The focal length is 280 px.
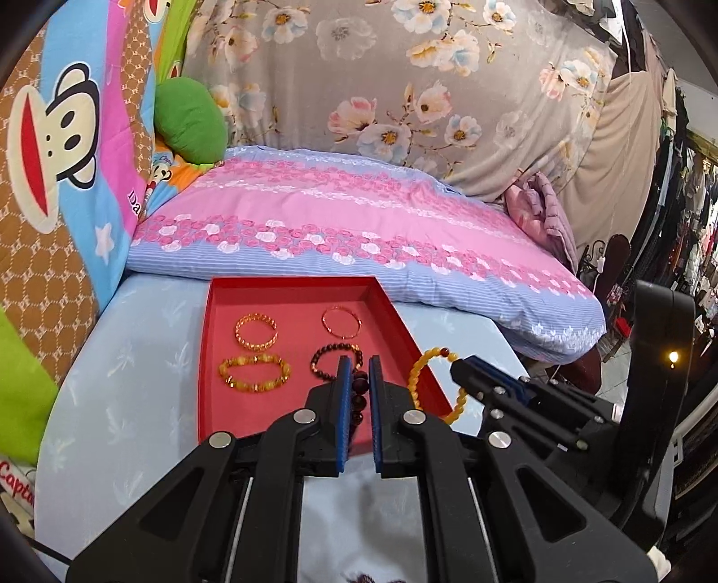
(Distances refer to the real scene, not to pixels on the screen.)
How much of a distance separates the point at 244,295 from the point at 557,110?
55.05 inches

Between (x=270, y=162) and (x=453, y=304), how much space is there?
754 mm

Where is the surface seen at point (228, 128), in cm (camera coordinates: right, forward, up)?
(-50.0, 83.3, 62.1)

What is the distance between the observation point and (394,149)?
105.6 cm

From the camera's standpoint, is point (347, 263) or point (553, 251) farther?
point (553, 251)

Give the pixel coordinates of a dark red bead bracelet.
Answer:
(357, 398)

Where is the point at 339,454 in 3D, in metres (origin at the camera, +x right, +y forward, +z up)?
(-0.006, 0.068, -0.046)

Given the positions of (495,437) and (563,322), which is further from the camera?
(563,322)

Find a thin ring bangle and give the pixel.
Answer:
(340, 321)

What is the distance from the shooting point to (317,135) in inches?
38.52

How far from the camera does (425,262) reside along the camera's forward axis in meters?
0.534

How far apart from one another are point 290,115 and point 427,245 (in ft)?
2.540

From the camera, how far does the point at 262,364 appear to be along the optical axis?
30.4 centimetres

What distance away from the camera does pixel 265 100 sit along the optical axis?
825 millimetres

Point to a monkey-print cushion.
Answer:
(67, 179)

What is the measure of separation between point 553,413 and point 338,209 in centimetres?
60.3

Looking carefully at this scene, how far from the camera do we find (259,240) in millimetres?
456

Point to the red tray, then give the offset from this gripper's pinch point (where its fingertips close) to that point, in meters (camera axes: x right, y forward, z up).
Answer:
[204, 354], offset (-0.164, 0.125, -0.032)

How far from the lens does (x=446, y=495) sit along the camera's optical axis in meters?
0.047

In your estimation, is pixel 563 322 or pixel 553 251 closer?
pixel 563 322

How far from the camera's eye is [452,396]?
327 millimetres
